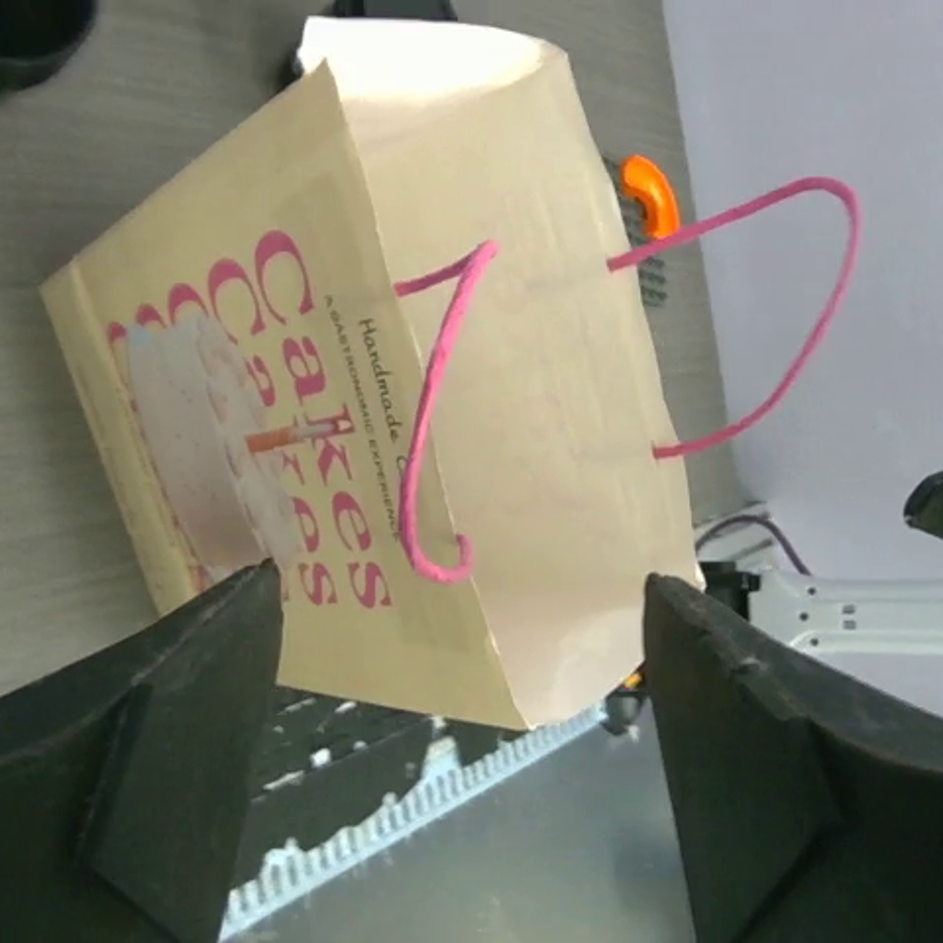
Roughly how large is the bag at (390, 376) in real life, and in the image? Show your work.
Physical size ≈ 20.2 cm
Opposite edges: (287, 90), (518, 727)
Size in the image = √((518 − 287)² + (727 − 90)²) = 678 px
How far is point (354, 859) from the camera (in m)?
0.53
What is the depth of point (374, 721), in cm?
54.9
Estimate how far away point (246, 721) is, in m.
0.12
